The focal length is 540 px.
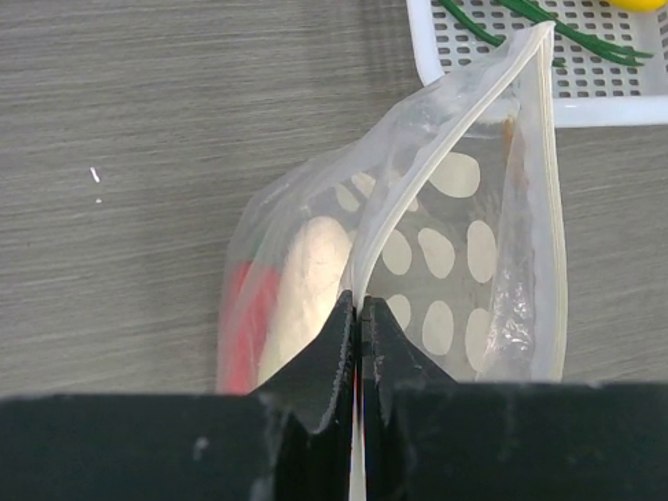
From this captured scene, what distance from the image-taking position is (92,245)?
36.0 cm

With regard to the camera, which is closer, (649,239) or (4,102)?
(4,102)

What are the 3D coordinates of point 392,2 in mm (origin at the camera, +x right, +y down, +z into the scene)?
(45, -188, 399)

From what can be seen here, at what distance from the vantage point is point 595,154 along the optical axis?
1.331 feet

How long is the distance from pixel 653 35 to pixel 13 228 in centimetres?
48.8

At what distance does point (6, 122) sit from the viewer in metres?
0.362

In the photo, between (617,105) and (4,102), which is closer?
(617,105)

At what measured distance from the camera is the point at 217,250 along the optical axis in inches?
14.50

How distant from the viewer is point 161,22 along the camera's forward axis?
37.9 cm

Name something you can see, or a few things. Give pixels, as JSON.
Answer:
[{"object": "bag", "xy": [464, 223]}]

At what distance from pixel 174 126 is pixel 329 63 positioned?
11.8 cm

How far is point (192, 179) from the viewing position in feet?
1.217

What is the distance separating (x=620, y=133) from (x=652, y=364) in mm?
181

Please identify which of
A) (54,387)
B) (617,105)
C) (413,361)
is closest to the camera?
(413,361)

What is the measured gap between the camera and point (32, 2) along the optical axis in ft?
1.217

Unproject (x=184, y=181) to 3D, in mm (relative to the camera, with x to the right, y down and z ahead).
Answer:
(-100, -46, 370)

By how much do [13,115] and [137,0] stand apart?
0.372 feet

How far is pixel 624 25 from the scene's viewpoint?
41.6 cm
